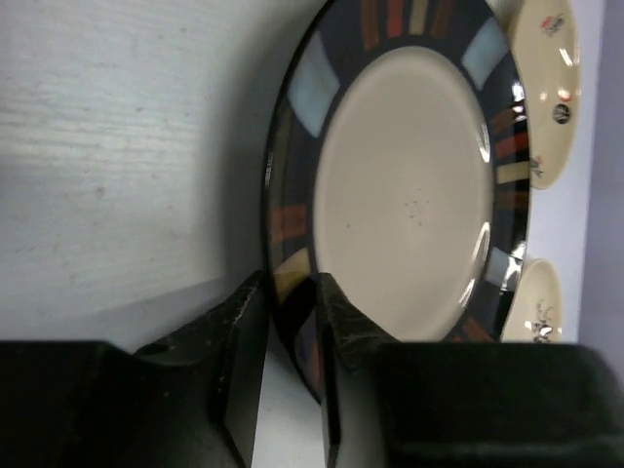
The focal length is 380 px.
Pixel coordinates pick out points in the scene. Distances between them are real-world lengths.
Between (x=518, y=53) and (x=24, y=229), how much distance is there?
0.327 metres

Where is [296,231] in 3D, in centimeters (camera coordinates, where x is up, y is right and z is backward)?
(0.2, -0.3, -14.0)

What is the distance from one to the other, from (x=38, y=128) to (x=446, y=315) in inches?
8.70

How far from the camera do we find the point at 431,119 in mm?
212

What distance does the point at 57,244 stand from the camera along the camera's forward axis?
0.106 meters

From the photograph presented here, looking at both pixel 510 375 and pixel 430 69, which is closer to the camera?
pixel 510 375

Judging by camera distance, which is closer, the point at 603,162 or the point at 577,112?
the point at 577,112

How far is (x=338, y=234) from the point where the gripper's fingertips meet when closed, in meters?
0.040

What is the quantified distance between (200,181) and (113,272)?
0.133ft

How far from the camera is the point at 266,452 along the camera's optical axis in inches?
6.44

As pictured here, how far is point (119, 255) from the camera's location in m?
0.117

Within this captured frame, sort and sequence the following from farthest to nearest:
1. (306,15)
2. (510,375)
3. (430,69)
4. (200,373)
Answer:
(430,69), (306,15), (200,373), (510,375)

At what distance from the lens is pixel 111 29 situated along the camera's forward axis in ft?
0.359

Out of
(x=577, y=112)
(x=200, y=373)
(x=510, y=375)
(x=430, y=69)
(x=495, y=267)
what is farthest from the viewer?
(x=577, y=112)

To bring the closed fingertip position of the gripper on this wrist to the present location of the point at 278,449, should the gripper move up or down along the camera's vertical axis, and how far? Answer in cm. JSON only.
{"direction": "down", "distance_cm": 7.7}

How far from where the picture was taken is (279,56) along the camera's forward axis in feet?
0.486

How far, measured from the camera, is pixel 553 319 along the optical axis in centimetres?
37.6

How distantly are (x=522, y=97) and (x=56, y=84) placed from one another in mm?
254

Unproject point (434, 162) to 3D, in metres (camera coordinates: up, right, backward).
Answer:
(0.044, 0.075, -0.221)

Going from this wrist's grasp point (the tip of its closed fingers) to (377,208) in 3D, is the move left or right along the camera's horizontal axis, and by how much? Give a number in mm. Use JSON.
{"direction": "right", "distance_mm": 43}

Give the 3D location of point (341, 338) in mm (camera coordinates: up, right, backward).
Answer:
(-22, 8, -82)

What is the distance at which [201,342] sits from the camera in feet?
0.262

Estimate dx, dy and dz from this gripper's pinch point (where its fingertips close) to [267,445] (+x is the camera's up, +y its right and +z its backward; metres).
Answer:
(-0.073, -0.011, -0.014)

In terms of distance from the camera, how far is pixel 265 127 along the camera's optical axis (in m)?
0.148

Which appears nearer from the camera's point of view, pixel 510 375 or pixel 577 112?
pixel 510 375

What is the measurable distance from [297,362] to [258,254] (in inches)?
1.70

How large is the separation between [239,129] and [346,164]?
56mm
